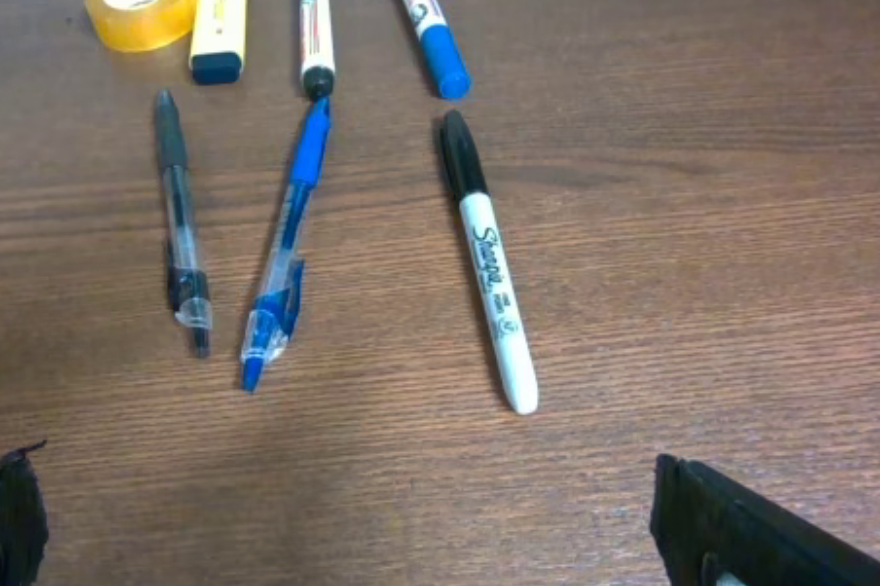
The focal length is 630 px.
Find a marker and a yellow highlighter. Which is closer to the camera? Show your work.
Marker: at (462, 162), depth ≈ 25.6 cm
Yellow highlighter: at (215, 63), depth ≈ 29.9 cm
Comparison: 25.6 < 29.9
Answer: marker
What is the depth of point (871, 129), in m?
0.274
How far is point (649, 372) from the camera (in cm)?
21.3
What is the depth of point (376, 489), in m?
0.194
